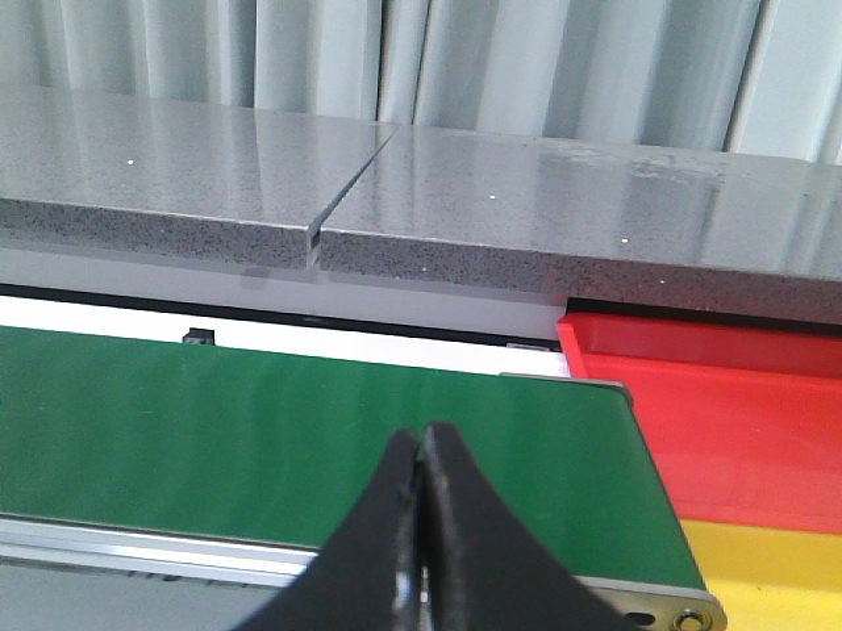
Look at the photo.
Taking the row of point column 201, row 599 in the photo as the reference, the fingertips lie above it.
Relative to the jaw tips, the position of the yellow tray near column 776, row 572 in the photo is lower.
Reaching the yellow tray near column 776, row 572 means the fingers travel 0.183 meters right, 0.181 meters down and 0.172 meters forward.
